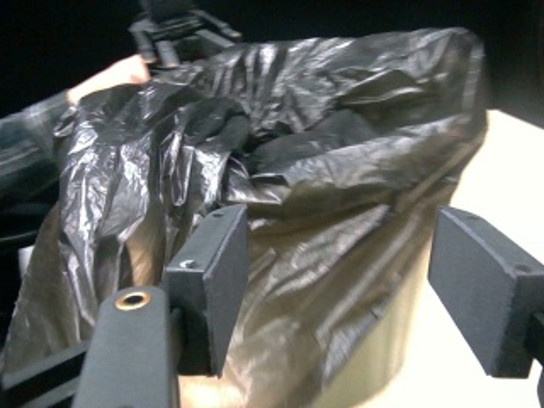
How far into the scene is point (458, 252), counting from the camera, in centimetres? approx. 8.6 centimetres
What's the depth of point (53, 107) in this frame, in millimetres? approx. 472 millimetres
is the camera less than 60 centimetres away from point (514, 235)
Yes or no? yes
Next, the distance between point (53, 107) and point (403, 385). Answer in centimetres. approx. 48.6 centimetres
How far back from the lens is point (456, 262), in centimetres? approx. 8.6 centimetres
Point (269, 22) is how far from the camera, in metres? approx. 1.169 metres
